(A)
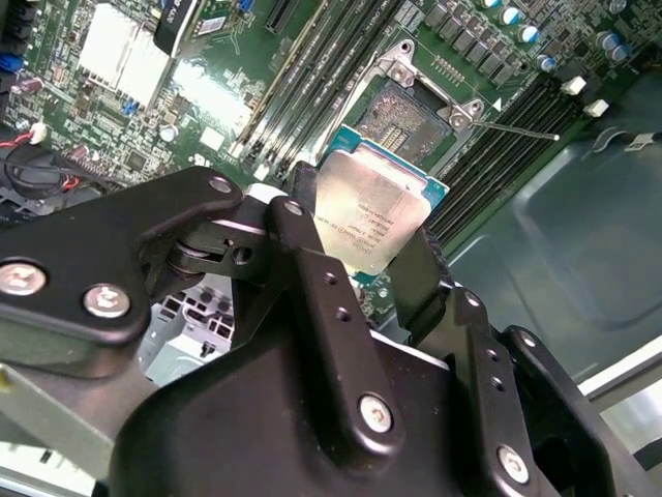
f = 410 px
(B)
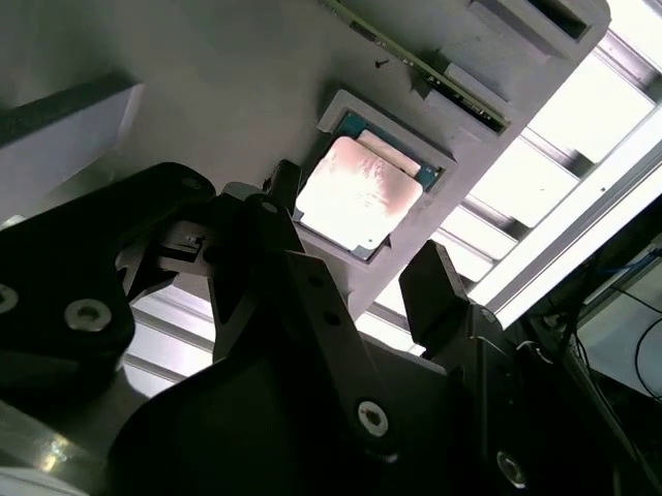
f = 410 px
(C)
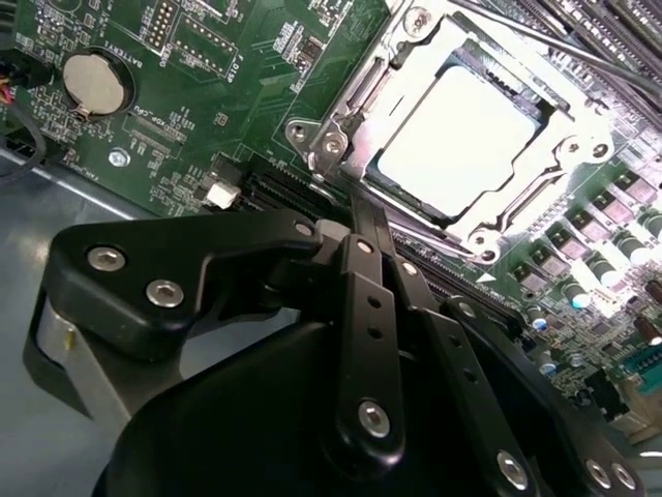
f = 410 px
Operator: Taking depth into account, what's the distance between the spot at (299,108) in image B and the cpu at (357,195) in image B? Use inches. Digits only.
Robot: 1.7
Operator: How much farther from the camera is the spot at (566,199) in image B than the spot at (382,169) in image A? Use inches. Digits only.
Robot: 1.9
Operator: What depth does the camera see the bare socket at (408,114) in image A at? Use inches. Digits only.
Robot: 9.9
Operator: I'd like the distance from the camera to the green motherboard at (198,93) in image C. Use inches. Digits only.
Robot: 5.6
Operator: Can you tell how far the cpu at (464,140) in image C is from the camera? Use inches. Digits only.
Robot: 5.5
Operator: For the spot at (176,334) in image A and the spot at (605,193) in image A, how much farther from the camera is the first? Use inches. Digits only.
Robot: 1.6
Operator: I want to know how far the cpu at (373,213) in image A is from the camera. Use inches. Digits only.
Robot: 6.0
